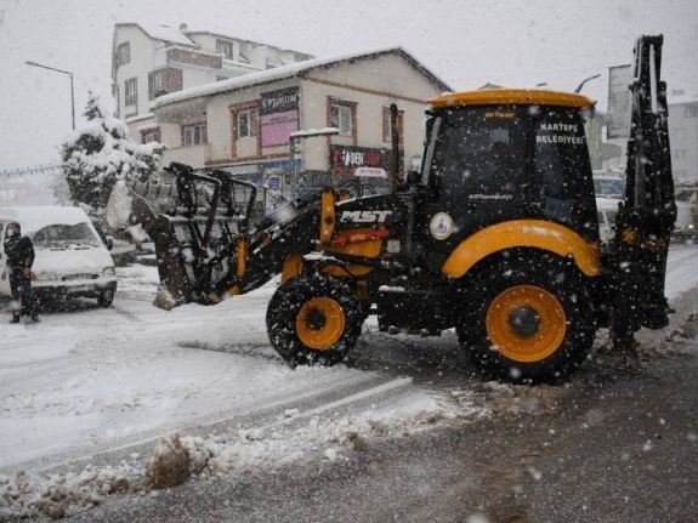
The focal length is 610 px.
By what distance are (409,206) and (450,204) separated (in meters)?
0.41

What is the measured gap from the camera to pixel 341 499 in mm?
3621

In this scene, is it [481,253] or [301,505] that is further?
[481,253]

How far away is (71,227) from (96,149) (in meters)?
8.92

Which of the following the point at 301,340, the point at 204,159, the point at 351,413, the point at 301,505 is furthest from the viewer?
the point at 204,159

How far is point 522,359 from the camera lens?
5670 millimetres

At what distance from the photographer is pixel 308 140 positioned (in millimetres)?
23387

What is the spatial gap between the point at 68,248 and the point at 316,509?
9.51 meters

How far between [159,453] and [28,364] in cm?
393

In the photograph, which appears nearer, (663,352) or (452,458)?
(452,458)

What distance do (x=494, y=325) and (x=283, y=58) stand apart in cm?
5342

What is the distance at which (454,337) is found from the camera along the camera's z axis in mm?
7851

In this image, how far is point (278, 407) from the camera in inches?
207

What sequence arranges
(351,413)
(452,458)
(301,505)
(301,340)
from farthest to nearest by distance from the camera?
(301,340) > (351,413) > (452,458) > (301,505)

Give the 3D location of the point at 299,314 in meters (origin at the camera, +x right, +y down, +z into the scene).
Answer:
(-0.51, 0.55, 6.22)

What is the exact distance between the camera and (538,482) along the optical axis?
3821mm

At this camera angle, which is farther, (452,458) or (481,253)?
(481,253)

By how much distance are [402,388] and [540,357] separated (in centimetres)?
130

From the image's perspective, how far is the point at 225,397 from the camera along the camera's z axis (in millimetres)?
5532

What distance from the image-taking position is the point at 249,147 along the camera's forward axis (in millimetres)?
25933

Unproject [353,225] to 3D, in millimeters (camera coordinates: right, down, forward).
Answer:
(50, -387, 6457)

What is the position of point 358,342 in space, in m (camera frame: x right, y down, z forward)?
(0.12, 1.02, 7.62)

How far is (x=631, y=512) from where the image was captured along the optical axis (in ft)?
11.3
